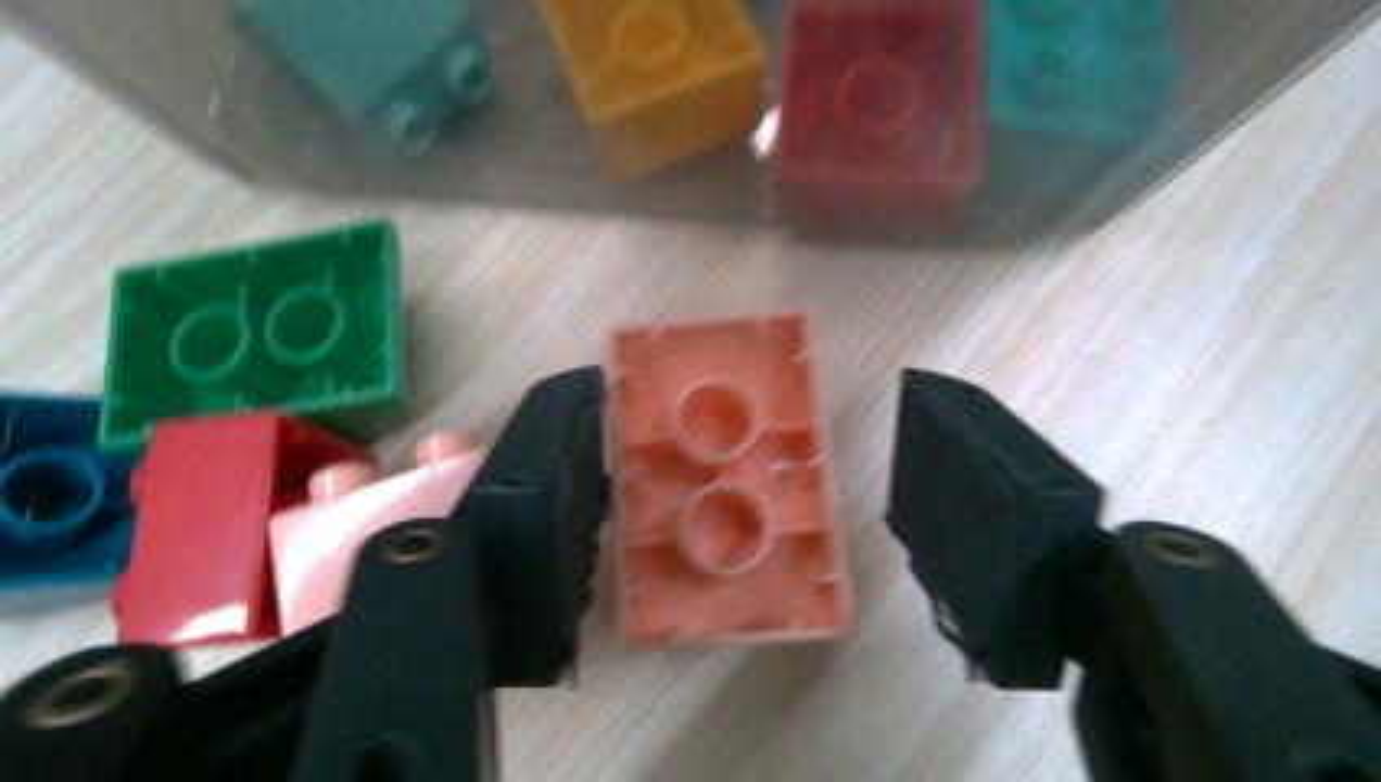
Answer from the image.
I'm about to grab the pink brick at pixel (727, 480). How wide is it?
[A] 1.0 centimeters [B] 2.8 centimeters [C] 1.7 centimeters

[B] 2.8 centimeters

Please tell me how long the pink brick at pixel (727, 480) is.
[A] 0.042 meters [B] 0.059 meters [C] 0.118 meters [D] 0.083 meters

[A] 0.042 meters

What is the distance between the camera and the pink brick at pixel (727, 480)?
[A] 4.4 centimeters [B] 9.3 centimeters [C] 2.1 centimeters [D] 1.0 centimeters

[B] 9.3 centimeters

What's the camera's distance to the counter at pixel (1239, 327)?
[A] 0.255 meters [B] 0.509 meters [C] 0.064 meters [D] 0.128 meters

[D] 0.128 meters

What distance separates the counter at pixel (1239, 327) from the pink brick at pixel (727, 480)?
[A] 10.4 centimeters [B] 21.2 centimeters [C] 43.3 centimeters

[A] 10.4 centimeters

